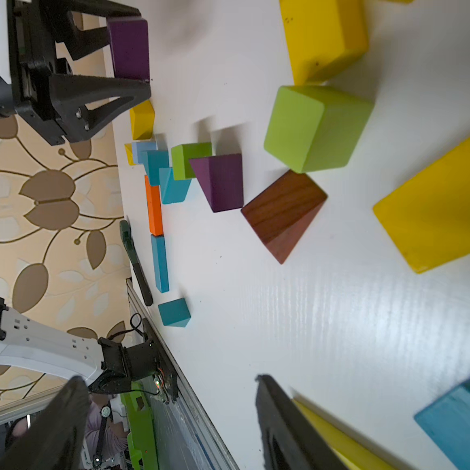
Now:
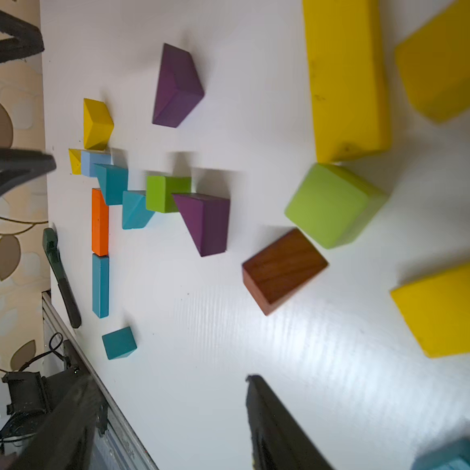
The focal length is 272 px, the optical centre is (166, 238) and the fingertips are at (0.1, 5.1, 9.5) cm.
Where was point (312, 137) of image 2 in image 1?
[289, 63]
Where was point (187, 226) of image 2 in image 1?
[201, 187]
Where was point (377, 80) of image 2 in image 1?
out of view
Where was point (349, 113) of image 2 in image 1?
[315, 24]
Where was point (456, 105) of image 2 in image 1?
out of view
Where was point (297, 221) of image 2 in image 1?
[274, 153]
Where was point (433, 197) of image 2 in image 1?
[417, 88]
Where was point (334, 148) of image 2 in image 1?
[305, 67]
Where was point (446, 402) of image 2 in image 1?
[458, 330]
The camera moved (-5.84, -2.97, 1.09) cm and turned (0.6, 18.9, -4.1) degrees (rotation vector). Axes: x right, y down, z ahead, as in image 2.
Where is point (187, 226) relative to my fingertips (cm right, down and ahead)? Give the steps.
Match in image 1: (201, 187)
Lens distortion: small
Corrected for the turn = (201, 187) rotated by (-0.6, -18.9, 4.1) degrees = (114, 189)
Shift in x = 114 − 187 = -73 px
Pixels from centre = 114 − 166 = -52 px
Depth = (focal length × move right − pixels from centre × move ahead) / shift = (272 × (-5.84) − (-52) × 1.09) / (-73) = (-1588.48 − (-56.68)) / (-73) = -1531.8 / (-73) = 21.0 cm
Right of the camera = (x − centre x) × depth / focal length = (187 − 166) × 21.0 / 272 = 1.6 cm
Down from the camera = (y − centre y) × depth / focal length = (226 − 238) × 21.0 / 272 = -0.9 cm
Offset = (right, down, depth) − fingertips = (1.6, -0.9, 21.0) − (0.1, 5.1, 9.5) = (1.5, -6.0, 11.5) cm
Would the fingertips close on that exact spot? no
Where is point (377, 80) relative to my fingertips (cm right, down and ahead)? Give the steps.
Match in image 1: out of view, so can't triangulate
Estimated depth ≈ 12.3 cm
Right of the camera ≈ 9.5 cm
Down from the camera ≈ -6.7 cm
Offset = (right, down, depth) − fingertips = (9.5, -6.7, 12.3) − (0.1, 5.1, 9.5) = (9.4, -11.8, 2.8) cm
Would the fingertips close on that exact spot? no
